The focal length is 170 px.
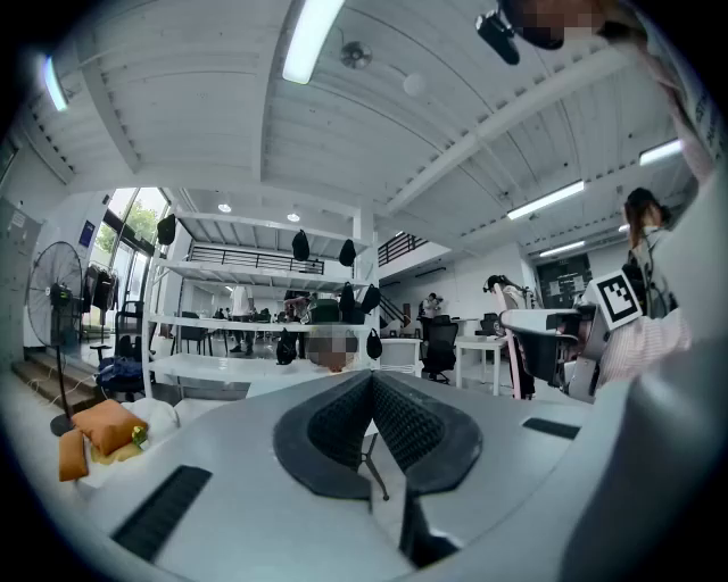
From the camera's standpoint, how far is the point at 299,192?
6.389 feet

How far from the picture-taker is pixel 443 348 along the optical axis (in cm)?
230.8

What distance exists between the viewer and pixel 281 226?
1.322 meters

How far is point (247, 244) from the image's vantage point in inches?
64.00

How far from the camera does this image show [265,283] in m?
1.678

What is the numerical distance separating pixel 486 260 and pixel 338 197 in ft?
12.947

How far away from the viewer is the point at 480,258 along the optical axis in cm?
405.2

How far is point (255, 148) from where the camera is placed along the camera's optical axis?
4.065ft

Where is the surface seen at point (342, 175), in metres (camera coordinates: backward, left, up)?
(-2.013, 0.304, 1.504)

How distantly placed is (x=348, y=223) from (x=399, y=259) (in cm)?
217.1

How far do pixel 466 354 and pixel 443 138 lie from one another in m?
4.076

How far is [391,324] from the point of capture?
2.663m

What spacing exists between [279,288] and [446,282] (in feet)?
14.824

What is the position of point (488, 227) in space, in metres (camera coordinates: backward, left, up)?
(-3.011, -2.538, 1.278)

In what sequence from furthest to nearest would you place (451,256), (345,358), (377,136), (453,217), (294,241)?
(451,256), (453,217), (377,136), (294,241), (345,358)

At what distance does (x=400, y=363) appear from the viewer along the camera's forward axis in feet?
5.431

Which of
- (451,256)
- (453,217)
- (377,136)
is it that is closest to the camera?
(377,136)

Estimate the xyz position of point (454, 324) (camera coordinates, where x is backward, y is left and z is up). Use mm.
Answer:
(-2336, -1298, -519)

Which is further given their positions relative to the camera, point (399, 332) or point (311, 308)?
point (399, 332)

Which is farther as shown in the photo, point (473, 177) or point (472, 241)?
point (472, 241)

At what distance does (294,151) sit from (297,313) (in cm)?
230.0

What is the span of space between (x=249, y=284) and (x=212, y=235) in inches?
24.90

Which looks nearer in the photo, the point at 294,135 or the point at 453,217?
the point at 294,135
